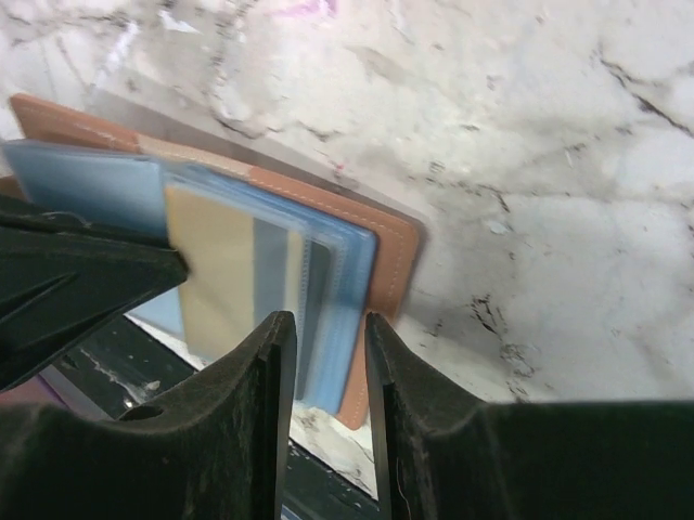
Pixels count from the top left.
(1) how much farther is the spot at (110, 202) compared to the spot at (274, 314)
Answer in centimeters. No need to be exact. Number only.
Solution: 3
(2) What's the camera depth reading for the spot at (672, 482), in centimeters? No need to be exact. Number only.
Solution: 3
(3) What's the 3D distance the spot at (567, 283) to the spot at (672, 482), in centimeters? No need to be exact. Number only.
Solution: 10
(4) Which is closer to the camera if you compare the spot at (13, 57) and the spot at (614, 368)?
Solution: spot at (614, 368)
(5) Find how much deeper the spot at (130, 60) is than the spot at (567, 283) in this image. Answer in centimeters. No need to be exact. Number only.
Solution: 6
